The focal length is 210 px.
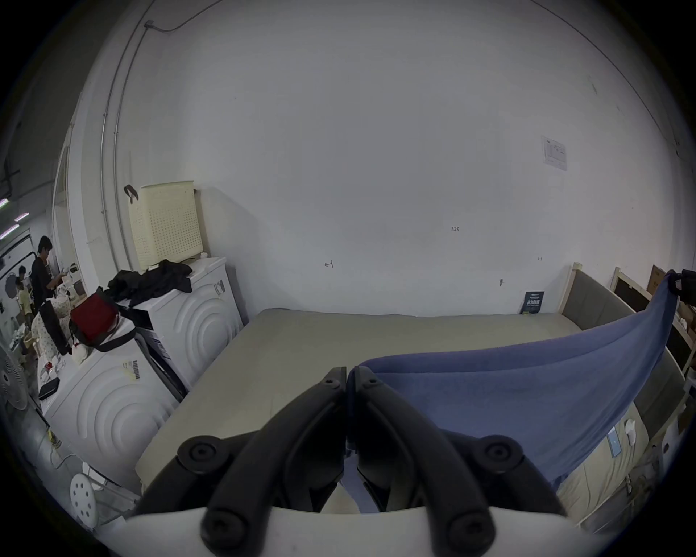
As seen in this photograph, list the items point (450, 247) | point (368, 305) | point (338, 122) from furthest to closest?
1. point (368, 305)
2. point (450, 247)
3. point (338, 122)

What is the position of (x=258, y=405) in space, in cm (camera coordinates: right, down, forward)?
(-31.2, 43.7, 58.4)

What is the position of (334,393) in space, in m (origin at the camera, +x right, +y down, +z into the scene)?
(-0.006, 0.051, 0.083)

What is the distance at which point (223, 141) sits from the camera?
2.846 ft

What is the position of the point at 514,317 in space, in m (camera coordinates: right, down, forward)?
(0.965, 0.222, 0.936)

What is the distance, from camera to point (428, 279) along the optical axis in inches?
40.55

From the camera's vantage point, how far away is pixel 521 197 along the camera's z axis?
0.77m

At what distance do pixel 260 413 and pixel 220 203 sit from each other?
1120mm

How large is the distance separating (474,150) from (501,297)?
0.82 meters

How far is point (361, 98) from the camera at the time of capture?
2.359ft

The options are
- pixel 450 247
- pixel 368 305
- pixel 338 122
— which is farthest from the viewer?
pixel 368 305

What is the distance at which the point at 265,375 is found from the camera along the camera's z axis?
711mm

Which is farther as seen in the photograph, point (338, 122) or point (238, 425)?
point (338, 122)

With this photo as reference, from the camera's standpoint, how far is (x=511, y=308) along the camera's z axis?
101.2 cm

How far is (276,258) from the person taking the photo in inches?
43.96

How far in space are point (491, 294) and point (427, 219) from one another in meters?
0.59

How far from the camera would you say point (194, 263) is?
964 mm

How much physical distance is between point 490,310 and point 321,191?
1.16 m

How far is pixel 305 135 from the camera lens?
2.720 ft

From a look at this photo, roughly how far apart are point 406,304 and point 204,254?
1.24 m

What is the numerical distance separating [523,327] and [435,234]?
0.72 meters

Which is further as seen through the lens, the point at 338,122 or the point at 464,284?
the point at 464,284

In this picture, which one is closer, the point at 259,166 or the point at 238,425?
the point at 238,425
